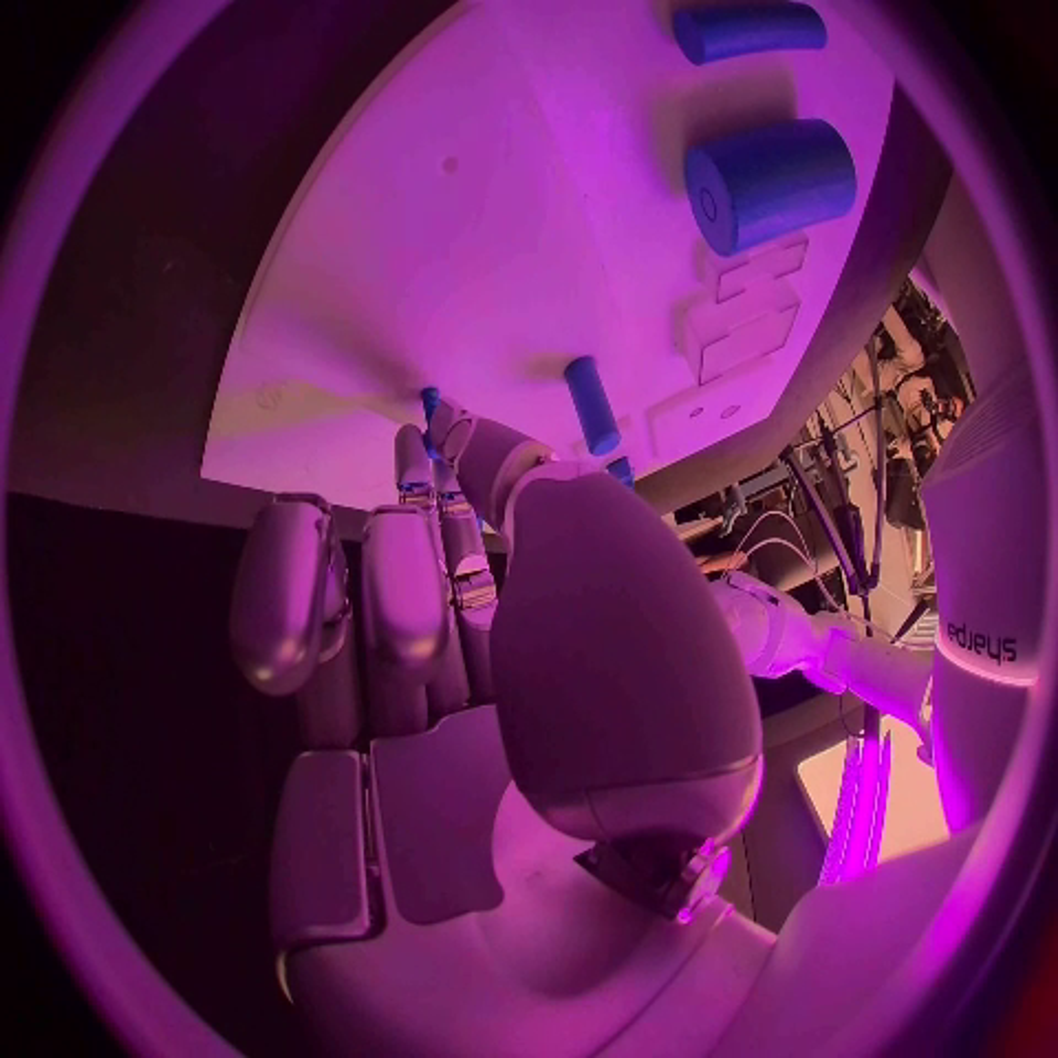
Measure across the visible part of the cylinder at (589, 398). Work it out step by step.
Real span ~ 4.2 cm
Opposite edges: (577, 360), (607, 452)
Span in the image = sqrt((607 - 577)**2 + (452 - 360)**2) = 97 px
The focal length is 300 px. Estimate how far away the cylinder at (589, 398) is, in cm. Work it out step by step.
Depth = focal length * real span / span in the image = 300 * 4.2 / 97 = 13.0 cm
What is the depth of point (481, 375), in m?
0.142
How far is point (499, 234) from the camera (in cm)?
8.2
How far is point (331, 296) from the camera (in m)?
0.079
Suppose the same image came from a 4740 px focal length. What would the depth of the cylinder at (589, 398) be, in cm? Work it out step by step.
Depth = focal length * real span / span in the image = 4740 * 4.2 / 97 = 205.2 cm
